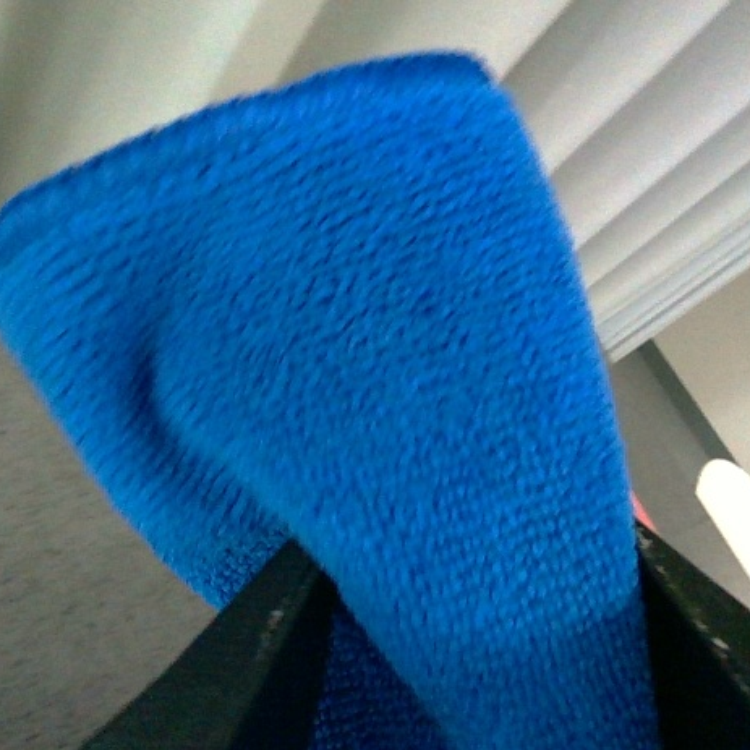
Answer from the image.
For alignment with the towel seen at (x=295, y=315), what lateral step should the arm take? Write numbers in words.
two centimetres left
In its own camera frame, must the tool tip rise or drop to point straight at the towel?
up
